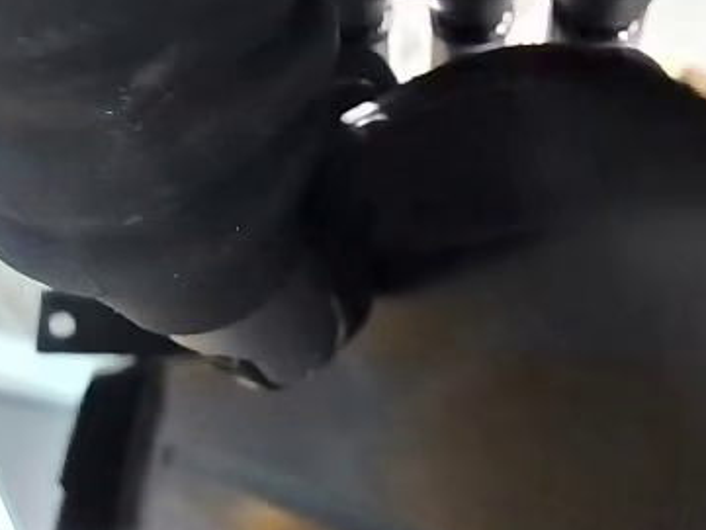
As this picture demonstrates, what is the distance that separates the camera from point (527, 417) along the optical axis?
0.285 ft

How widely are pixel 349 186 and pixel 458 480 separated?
4.7 centimetres

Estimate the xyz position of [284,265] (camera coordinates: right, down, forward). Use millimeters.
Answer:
(-9, 0, 81)

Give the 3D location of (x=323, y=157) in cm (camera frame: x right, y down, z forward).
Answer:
(-0.4, -1.5, 8.4)

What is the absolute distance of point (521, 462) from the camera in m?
0.09

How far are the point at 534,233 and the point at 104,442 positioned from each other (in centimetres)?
8.1

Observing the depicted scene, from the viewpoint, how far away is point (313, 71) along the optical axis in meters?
0.07

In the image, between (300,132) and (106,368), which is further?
(106,368)

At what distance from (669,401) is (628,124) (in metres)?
0.04

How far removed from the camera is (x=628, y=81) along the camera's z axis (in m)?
0.10

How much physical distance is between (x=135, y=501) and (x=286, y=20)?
8.3 cm

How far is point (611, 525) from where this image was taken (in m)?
0.08

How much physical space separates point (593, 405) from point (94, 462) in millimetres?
81

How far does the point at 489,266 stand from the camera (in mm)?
94

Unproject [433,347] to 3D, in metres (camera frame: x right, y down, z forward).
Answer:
(0.013, 0.013, 0.093)

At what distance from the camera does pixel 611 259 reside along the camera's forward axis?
0.09 meters

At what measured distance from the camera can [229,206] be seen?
2.68 inches

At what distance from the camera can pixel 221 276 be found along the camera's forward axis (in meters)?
0.07

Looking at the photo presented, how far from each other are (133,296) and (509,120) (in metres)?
0.06
